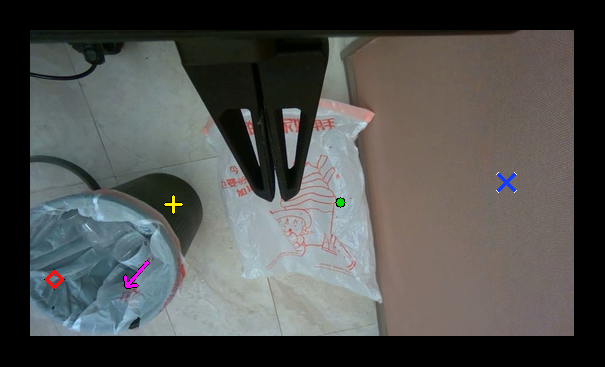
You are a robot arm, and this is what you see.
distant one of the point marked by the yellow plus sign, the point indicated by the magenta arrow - The point marked by the yellow plus sign.
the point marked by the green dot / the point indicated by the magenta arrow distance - 42.9 cm.
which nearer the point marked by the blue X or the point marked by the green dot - The point marked by the blue X.
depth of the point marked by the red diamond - 48.3 cm.
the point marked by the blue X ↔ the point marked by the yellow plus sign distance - 57.6 cm.
